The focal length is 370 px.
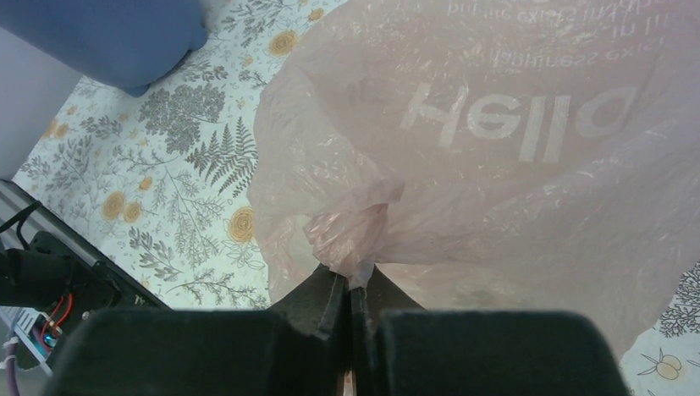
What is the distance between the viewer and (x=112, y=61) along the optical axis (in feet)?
1.61

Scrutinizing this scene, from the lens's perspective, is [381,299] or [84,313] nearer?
[381,299]

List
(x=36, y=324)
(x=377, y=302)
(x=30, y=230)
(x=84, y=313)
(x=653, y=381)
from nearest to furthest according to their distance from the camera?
(x=377, y=302) → (x=653, y=381) → (x=84, y=313) → (x=36, y=324) → (x=30, y=230)

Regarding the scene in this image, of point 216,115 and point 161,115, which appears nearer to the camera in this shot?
point 216,115

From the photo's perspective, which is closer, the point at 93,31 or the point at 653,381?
the point at 653,381

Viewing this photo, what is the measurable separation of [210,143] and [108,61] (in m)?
0.20

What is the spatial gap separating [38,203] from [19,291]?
195 millimetres

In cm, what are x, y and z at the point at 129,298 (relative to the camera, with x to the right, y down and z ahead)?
(-24.7, 11.3, 40.7)

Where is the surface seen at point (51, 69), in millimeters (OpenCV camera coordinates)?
(-496, -213, 605)

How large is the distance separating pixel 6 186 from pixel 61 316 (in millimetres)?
308

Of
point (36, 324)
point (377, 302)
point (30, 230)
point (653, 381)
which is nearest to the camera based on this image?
point (377, 302)

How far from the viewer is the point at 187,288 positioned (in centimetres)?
38.4

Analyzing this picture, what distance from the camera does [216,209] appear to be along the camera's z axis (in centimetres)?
40.7

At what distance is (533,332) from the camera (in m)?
0.03

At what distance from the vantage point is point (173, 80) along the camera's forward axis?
1.703 ft

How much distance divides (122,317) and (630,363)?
0.30 metres

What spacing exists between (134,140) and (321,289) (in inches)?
20.27

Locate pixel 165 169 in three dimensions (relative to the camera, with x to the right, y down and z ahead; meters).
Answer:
(-0.232, -0.036, 0.460)

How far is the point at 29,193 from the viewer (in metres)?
0.55

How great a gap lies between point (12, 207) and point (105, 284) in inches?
11.31

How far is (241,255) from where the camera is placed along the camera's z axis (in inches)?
14.73

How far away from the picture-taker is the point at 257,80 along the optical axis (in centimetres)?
45.6

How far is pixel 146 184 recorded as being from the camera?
0.46 m
